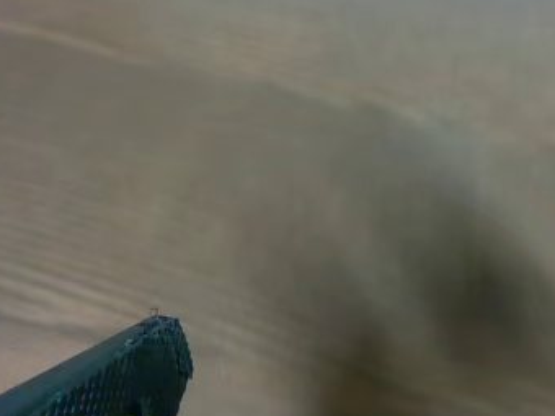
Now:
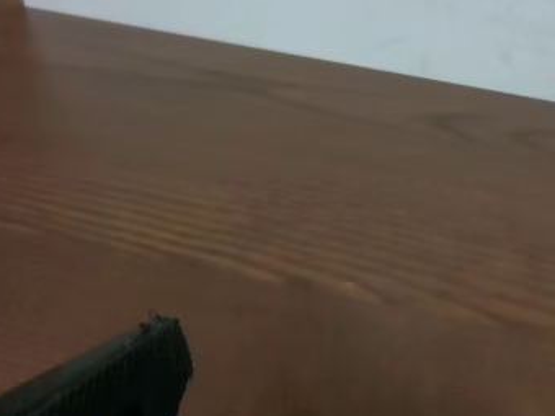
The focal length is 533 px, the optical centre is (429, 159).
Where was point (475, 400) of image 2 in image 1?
[521, 207]
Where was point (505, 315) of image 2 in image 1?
[551, 140]
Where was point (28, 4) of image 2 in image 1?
out of view
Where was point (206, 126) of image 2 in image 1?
out of view
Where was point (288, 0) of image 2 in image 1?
out of view
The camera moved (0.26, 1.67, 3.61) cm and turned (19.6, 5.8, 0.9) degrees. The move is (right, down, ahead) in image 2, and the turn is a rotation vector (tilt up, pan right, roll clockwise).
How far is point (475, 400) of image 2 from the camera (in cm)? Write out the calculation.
Match in image 1: (521, 207)
Lens distortion: small
Without the rotation = (521, 207) rotated by (-19.6, -5.8, -0.9) degrees = (474, 402)
Shift in y = 402 - 400 = 2 px, too small to triangulate
Depth by eye ≈ 27.7 cm
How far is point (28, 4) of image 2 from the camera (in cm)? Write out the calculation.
Match in image 1: out of view, so can't triangulate
Depth by eye ≈ 62.9 cm
